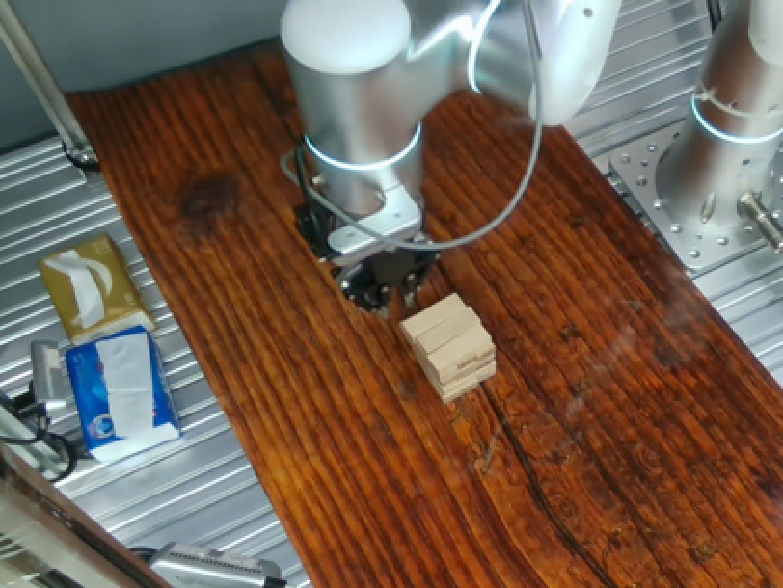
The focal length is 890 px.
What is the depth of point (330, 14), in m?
0.62
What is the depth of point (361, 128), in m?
0.70
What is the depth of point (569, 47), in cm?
68.6
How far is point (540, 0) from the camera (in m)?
0.68
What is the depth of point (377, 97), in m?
0.68
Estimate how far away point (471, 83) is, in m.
0.74
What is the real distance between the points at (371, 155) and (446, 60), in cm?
9.8
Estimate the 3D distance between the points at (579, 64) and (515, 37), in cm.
5.4
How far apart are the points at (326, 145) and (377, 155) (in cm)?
4.1
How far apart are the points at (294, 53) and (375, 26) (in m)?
0.07
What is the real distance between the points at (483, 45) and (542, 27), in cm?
5.2
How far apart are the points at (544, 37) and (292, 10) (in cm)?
19.1
